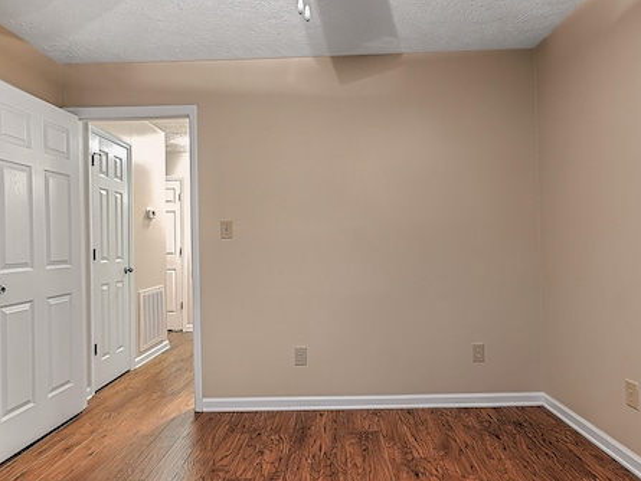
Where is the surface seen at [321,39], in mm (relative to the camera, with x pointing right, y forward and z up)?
(9, 3009, 1235)

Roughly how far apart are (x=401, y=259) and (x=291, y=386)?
1.13m

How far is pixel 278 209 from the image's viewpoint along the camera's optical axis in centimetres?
329

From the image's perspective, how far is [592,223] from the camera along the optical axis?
260cm

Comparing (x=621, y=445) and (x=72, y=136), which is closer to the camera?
(x=621, y=445)

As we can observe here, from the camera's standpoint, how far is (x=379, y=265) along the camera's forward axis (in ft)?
10.7

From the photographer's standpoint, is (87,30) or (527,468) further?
(87,30)

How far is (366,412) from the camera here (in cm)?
316

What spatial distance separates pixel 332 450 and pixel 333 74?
7.70 ft

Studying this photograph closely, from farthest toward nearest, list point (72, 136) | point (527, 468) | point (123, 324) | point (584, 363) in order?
1. point (123, 324)
2. point (72, 136)
3. point (584, 363)
4. point (527, 468)

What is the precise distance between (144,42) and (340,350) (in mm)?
2315

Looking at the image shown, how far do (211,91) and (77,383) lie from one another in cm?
214

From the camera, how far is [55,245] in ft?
9.73

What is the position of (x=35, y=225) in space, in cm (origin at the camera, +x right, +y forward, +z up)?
(-162, 277, 9)

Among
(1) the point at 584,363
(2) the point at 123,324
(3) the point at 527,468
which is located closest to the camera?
(3) the point at 527,468

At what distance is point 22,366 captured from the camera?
2.64m

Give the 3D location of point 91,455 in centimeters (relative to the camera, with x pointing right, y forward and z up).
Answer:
(-122, 257, -115)

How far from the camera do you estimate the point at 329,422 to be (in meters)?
2.98

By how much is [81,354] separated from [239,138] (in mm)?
1780

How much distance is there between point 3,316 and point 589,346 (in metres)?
3.11

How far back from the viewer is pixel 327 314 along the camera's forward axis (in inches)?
129

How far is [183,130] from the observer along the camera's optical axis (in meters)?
5.32

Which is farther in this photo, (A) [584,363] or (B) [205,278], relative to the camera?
(B) [205,278]
